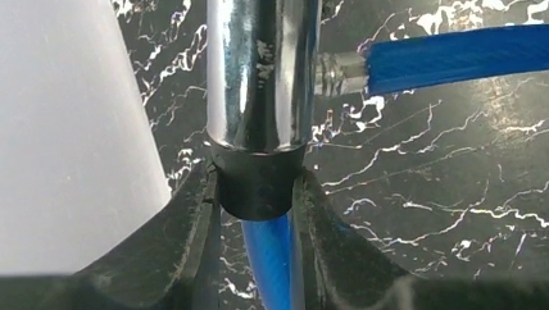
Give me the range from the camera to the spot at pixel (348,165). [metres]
0.518 m
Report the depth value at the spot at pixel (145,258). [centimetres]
8.5 cm
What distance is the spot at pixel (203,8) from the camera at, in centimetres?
63.3 cm
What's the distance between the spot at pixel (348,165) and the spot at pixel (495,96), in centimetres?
15.8 cm
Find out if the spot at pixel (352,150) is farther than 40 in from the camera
nope
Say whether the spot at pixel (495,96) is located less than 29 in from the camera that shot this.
yep
